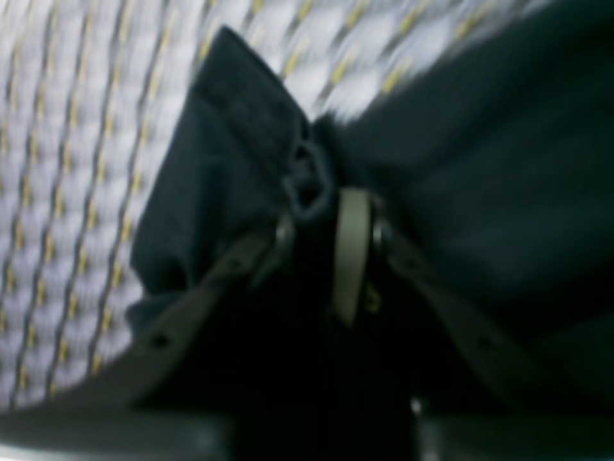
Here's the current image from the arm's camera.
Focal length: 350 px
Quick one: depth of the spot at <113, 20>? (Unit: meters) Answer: 0.221 m
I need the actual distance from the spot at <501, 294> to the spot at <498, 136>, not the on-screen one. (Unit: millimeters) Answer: 64 mm
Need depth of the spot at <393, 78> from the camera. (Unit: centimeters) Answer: 17.2 cm
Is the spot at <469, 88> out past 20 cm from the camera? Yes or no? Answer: no
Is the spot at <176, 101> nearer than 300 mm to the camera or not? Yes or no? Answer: yes
